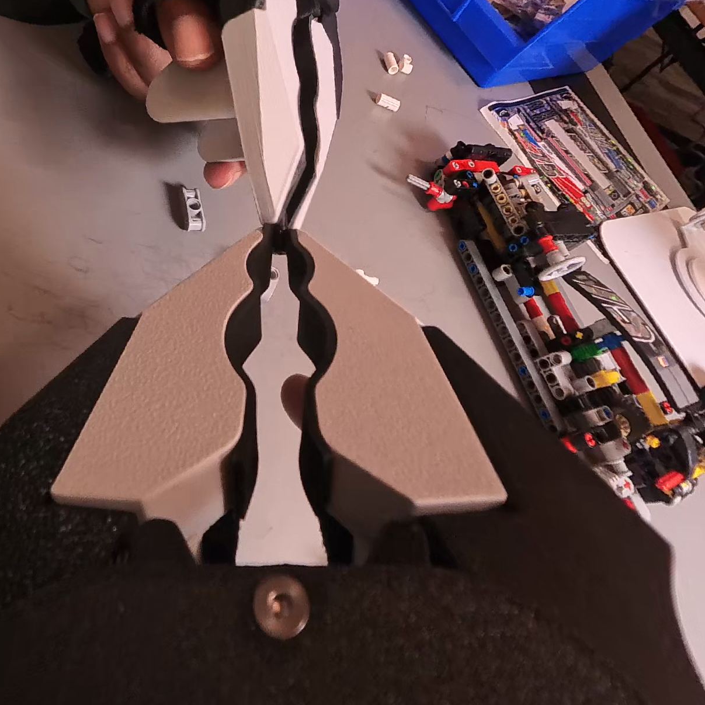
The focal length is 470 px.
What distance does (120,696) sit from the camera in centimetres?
4.6

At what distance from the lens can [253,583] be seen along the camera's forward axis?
0.181 feet

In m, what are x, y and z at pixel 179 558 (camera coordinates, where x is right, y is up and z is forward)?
(-0.022, -0.024, 0.059)

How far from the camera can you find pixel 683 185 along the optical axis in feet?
7.631

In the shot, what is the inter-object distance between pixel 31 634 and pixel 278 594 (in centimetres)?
2.5

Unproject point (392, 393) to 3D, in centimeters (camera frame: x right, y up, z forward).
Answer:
(0.5, -0.6, 8.4)

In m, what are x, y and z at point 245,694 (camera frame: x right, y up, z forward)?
(-0.011, -0.031, 0.048)

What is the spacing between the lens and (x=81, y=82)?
19.6cm

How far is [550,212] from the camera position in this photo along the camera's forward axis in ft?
0.906

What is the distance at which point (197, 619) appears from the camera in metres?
0.052

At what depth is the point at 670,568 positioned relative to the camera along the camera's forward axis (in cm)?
28.2

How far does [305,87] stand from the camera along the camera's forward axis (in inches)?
6.47

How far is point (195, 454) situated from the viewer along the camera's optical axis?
7.0cm
